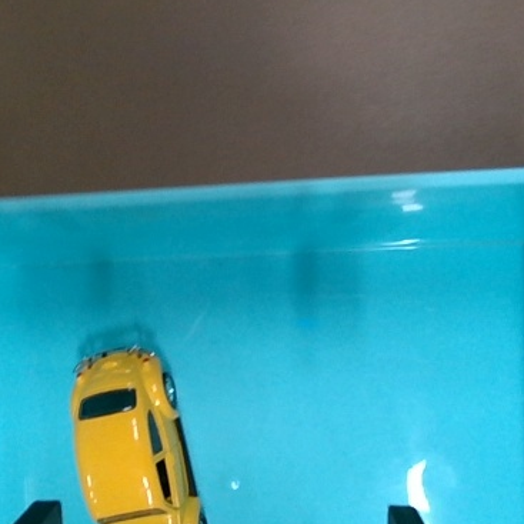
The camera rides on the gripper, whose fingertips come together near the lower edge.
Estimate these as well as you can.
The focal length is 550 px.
lateral offset of the yellow beetle car from the gripper fingers? -> 42mm to the left
Are the gripper fingertips closer than 100mm to the rectangular turquoise plastic bin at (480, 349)? Answer yes or no. -> no
Project the fingertip-to-yellow beetle car vector onto the approach axis: how long is it? -> approx. 63mm
